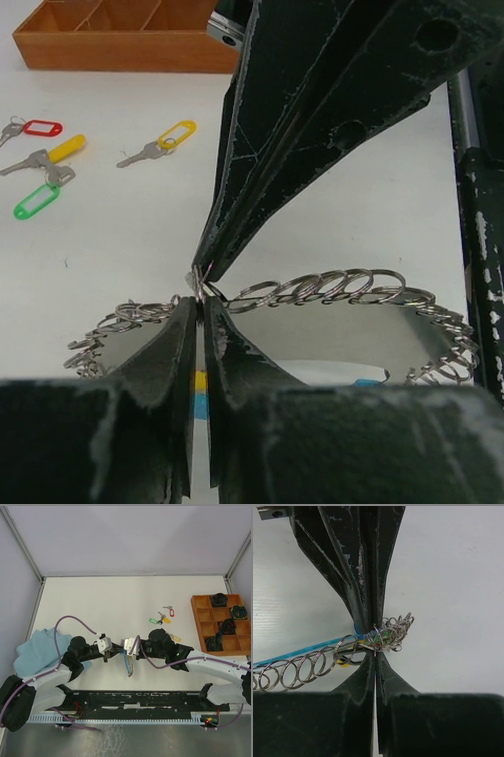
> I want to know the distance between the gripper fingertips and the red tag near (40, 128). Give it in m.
The red tag near (40, 128) is 0.390 m away.
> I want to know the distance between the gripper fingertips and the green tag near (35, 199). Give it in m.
The green tag near (35, 199) is 0.295 m away.
